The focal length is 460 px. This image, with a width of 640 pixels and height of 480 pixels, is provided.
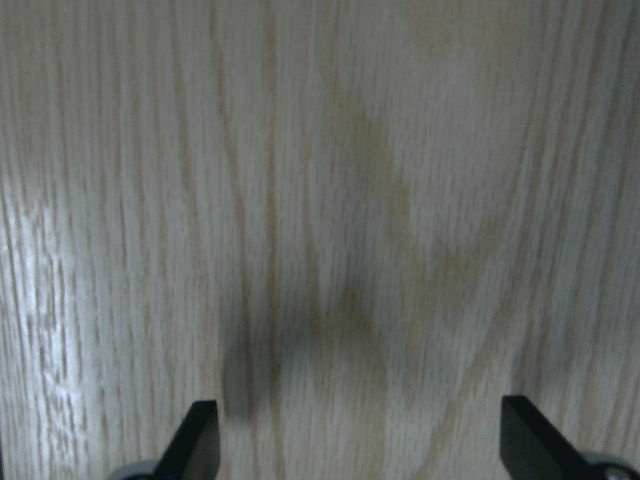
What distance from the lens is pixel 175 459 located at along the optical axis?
0.113 meters

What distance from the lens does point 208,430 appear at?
0.438ft

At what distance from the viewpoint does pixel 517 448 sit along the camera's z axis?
0.438 ft

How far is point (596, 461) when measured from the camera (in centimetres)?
16.8

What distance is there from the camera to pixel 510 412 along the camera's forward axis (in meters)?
0.138
